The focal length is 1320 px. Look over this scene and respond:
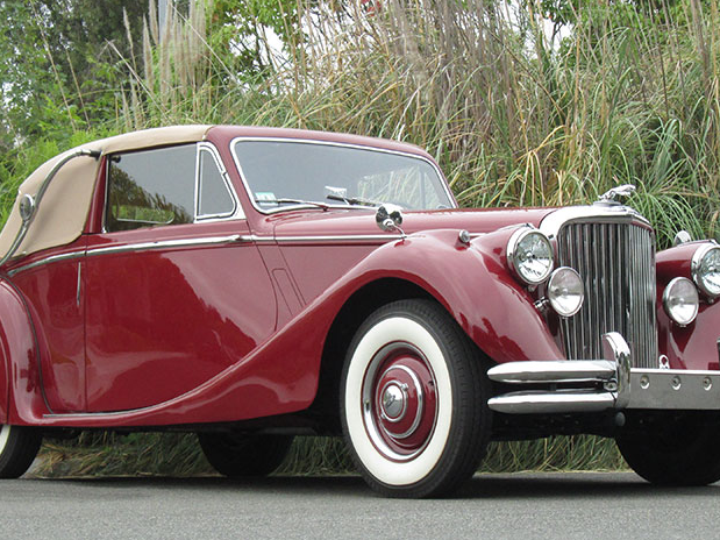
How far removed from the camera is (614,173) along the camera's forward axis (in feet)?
23.2

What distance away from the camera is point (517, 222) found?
17.2ft

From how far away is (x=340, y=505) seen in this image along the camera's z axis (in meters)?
4.77

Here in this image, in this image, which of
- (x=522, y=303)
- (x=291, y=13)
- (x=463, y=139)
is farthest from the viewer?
(x=291, y=13)

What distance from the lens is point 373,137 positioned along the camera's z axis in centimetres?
686

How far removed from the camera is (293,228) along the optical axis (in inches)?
224

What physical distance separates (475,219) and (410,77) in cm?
248

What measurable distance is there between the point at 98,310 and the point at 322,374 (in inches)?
55.6

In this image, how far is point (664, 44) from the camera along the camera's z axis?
8024mm

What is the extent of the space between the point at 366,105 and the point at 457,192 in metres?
0.86

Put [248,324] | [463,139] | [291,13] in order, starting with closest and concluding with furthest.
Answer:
[248,324], [463,139], [291,13]

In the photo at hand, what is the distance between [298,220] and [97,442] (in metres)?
2.36

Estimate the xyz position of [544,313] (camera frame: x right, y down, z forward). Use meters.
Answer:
(0.69, 0.16, 4.90)

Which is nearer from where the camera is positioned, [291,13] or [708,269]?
[708,269]

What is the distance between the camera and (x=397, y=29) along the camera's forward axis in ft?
25.9

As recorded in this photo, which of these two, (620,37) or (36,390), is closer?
(36,390)

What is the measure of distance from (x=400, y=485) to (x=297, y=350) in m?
0.73

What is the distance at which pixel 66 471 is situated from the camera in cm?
736

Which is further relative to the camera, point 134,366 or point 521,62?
point 521,62

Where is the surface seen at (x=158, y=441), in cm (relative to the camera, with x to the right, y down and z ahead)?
(-110, 94, 725)

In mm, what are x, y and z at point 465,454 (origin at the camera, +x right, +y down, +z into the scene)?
(376, 655, 4708)

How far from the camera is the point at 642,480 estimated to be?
6205 mm

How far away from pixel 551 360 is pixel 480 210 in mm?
1110
